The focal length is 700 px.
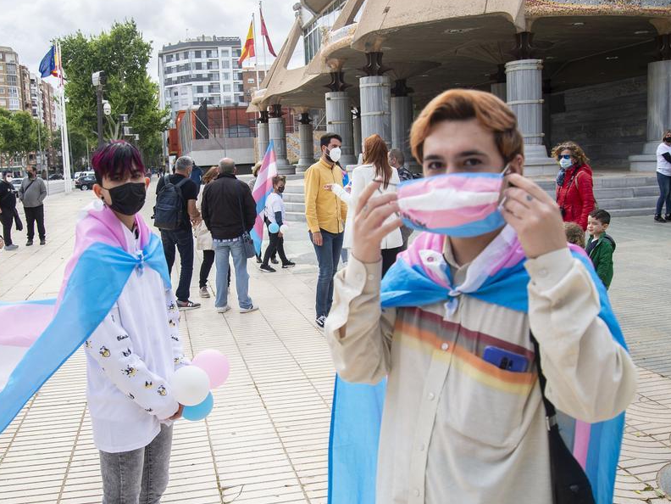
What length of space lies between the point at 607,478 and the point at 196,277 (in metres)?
11.0

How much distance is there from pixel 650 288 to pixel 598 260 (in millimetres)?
4043

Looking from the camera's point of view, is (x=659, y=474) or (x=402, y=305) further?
(x=659, y=474)

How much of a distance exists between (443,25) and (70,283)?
63.7 feet

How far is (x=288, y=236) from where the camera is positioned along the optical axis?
17.4 meters

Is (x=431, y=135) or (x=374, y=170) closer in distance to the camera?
(x=431, y=135)

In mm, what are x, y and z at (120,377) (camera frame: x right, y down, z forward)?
(-832, 484, 2666)

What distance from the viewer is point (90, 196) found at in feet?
143

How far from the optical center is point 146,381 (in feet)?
8.87

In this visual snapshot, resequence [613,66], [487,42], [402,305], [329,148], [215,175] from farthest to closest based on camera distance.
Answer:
1. [613,66]
2. [487,42]
3. [215,175]
4. [329,148]
5. [402,305]

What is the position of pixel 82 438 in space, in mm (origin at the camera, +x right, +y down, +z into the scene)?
(-1878, 1381, 5087)

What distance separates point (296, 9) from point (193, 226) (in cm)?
3101

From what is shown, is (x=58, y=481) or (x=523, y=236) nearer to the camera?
(x=523, y=236)

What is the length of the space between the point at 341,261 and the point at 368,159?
522 centimetres

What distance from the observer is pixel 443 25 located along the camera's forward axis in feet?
66.7

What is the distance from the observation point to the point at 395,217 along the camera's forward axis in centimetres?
175

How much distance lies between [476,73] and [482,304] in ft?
107

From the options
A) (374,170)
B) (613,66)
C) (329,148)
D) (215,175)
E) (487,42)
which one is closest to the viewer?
(374,170)

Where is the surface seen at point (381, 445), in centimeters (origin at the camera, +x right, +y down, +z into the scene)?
(13, 53, 195)

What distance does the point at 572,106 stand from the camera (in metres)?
30.4

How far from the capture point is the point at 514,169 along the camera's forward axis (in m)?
1.70

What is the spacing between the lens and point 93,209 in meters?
2.88

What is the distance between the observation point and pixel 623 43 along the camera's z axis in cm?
2550
